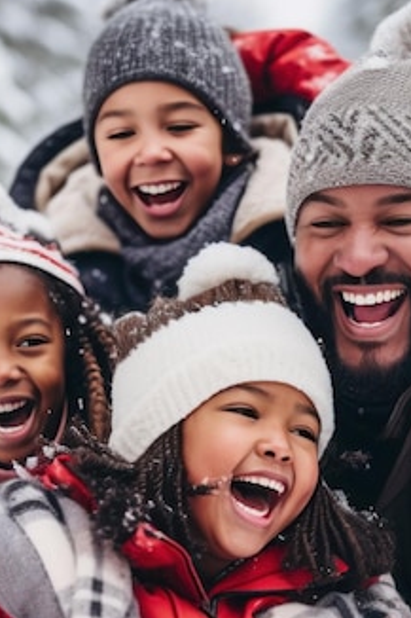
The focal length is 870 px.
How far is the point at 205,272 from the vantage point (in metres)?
2.50

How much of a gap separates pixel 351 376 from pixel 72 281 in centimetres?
100

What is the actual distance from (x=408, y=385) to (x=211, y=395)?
0.67 meters

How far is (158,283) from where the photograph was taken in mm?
3284

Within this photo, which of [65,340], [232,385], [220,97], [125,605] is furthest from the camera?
[220,97]

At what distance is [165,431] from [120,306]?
132 cm

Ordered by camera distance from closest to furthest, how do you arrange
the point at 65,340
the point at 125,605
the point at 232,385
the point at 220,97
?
the point at 125,605, the point at 232,385, the point at 65,340, the point at 220,97

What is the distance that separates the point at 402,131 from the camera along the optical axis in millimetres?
2454

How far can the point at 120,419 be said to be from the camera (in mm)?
2320

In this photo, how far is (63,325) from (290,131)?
1.39 m

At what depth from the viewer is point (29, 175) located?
4310mm

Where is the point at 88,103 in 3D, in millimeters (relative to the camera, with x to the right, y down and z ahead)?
(-474, -822, 3597)

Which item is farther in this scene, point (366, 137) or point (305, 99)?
point (305, 99)

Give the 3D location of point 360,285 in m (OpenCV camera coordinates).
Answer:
(0.44, -0.07, 2.52)

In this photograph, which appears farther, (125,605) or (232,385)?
(232,385)

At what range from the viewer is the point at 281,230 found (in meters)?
3.32

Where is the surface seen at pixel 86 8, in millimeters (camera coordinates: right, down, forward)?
(-2860, -7128, 21559)

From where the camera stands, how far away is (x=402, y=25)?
2.82m

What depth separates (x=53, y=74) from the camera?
73.2 ft

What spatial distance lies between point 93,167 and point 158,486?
2.08 m

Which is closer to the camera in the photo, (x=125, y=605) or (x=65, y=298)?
(x=125, y=605)

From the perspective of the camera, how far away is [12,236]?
2.86 metres

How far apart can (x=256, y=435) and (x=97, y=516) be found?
457mm
